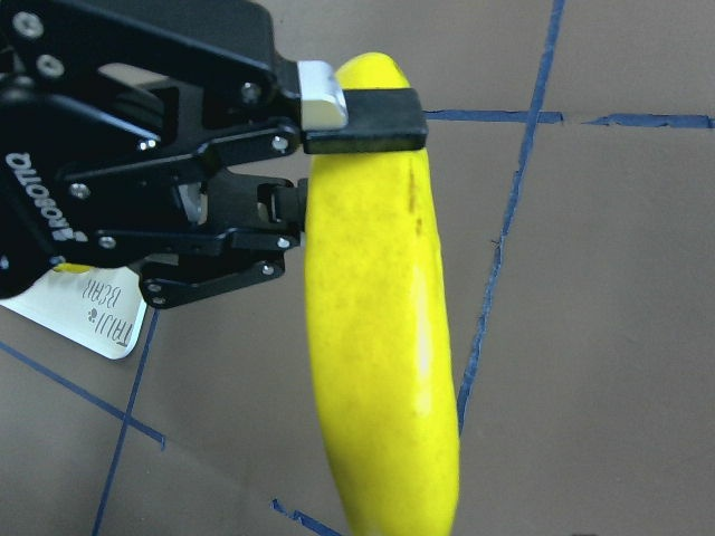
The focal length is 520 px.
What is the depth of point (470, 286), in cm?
43.7
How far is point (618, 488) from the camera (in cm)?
35.8
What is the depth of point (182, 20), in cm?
13.0
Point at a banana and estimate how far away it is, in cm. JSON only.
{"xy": [375, 312], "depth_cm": 15.0}
